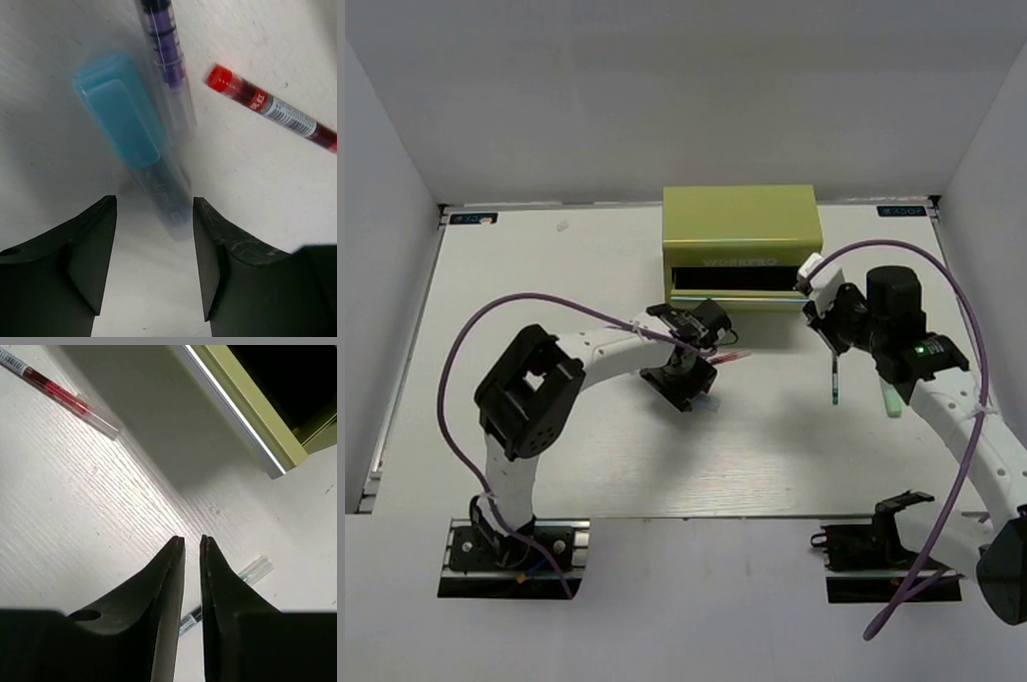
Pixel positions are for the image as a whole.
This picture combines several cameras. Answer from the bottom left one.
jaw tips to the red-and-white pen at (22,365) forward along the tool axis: 7.2 inches
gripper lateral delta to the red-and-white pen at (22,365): Left 5.4 inches
